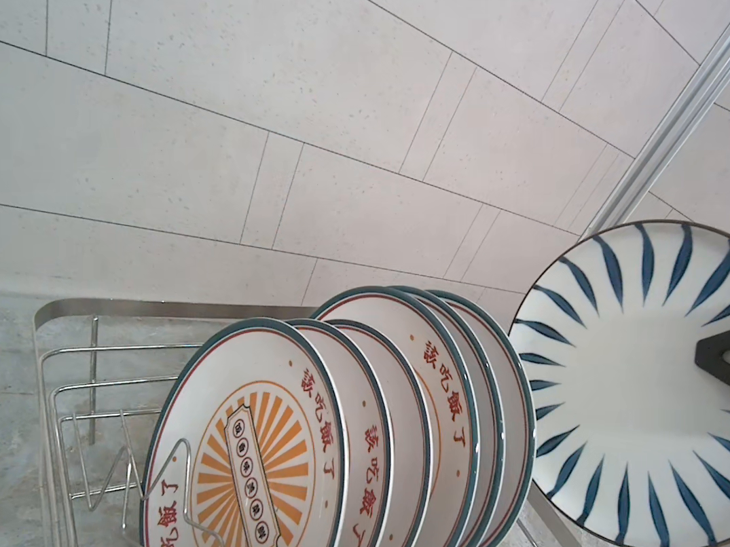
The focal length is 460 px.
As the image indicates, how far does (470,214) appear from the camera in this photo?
2.126 feet

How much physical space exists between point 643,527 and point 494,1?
0.472 metres

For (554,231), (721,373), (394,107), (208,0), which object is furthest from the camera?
(554,231)

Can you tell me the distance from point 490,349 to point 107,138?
0.368 m

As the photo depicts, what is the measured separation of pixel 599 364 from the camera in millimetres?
313

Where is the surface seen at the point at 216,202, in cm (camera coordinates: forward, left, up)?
(50.1, 15.1, 6.3)

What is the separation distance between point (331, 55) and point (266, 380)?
31.4 cm

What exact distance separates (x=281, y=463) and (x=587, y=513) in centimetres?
21.2

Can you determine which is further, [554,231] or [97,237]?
[554,231]

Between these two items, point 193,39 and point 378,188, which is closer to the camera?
point 193,39

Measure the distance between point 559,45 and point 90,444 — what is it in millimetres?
603

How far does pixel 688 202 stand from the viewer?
2.169 ft

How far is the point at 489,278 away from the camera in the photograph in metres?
0.742

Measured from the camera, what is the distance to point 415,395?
0.262 m

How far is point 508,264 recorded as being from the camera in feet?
2.442

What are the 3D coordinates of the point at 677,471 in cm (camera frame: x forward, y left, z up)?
(25.8, -19.8, -11.7)

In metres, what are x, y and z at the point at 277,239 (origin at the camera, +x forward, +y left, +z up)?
(0.554, 0.100, 0.031)

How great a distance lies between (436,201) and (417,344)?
35.6 centimetres

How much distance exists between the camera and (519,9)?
1.673 ft

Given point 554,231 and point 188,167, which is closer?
point 188,167

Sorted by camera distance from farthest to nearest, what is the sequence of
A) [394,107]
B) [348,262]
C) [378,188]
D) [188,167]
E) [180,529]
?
[348,262]
[378,188]
[394,107]
[188,167]
[180,529]

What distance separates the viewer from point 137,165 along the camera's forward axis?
0.454 meters

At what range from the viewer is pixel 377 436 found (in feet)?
0.791
